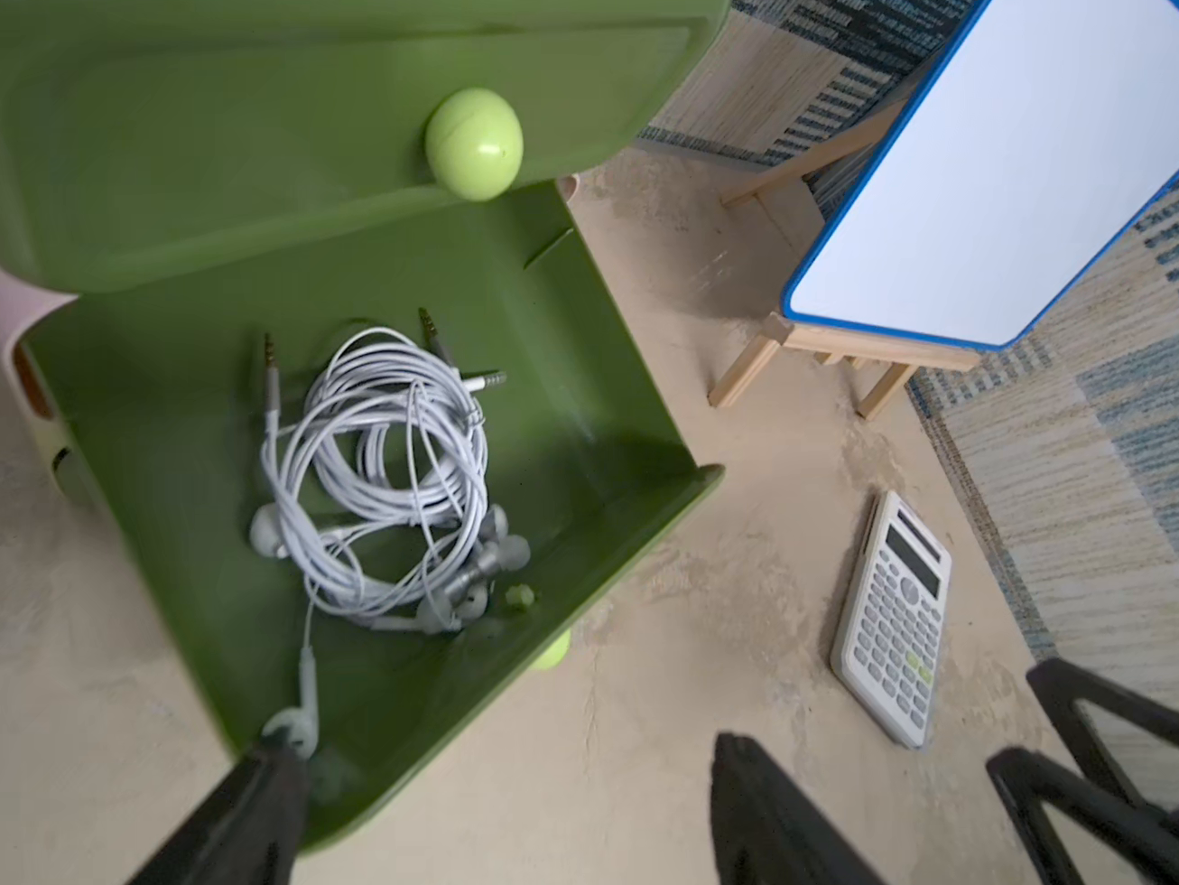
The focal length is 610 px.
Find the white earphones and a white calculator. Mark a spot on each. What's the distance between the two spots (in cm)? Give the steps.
White earphones: at (378, 458), depth ≈ 21.9 cm
White calculator: at (894, 618), depth ≈ 42.6 cm
Difference across the image ≈ 33.8 cm
Depth difference = 42.6 − 21.9 = 20.7 cm
Distance = √(difference across the image² + depth difference²) = √(33.8² + 20.7²) = 39.6 cm
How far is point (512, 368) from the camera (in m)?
0.279
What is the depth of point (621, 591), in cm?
34.7
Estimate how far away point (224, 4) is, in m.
0.086
